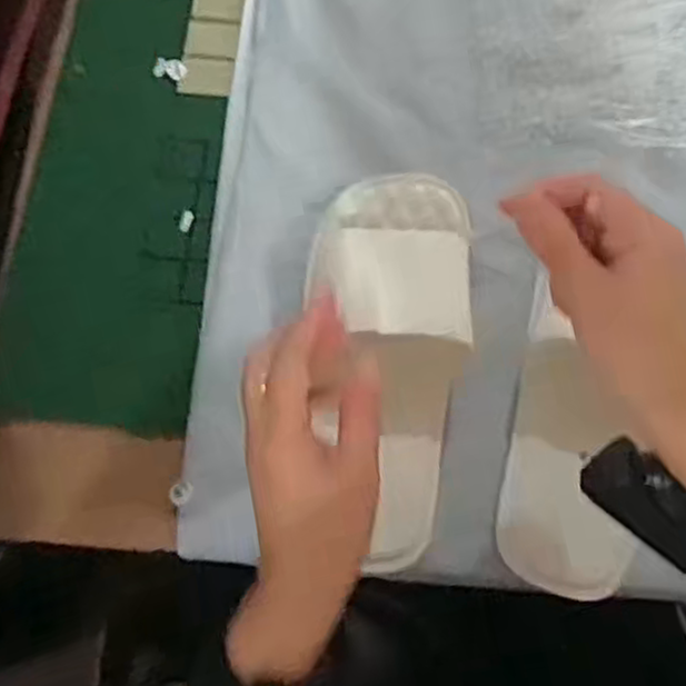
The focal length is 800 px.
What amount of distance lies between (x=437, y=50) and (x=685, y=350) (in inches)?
12.28

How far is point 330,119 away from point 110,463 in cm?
26.5

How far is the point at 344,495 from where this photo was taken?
1.190ft

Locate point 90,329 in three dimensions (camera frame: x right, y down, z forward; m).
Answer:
(-0.160, -0.011, 0.518)

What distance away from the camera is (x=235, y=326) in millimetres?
493

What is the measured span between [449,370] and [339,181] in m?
0.146

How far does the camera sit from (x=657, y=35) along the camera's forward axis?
1.705 ft

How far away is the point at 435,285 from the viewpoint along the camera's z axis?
45.4 cm

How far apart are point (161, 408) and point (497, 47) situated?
1.100 feet

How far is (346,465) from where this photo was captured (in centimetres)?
36.6

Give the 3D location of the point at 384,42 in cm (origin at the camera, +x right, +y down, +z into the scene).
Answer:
(2.9, -21.6, 55.3)

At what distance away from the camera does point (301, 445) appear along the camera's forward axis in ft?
1.199

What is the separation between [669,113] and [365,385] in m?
0.296

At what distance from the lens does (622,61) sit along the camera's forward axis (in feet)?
1.717

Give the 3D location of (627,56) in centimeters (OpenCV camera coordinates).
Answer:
(19.3, -19.7, 52.2)

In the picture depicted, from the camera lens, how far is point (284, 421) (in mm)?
369

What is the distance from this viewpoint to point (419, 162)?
1.751 ft

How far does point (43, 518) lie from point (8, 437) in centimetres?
5.4
